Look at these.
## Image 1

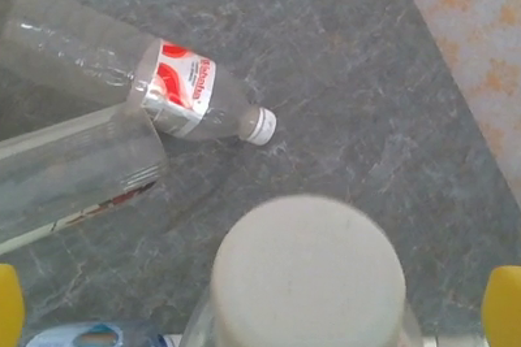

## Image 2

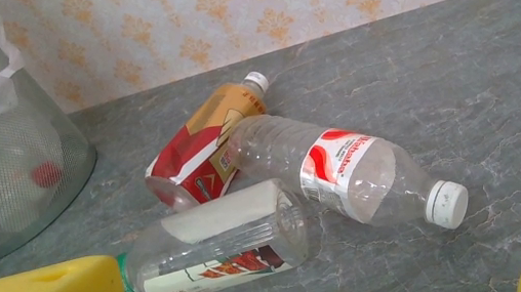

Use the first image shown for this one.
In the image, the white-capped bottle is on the left.
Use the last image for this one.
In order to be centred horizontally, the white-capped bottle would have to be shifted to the left.
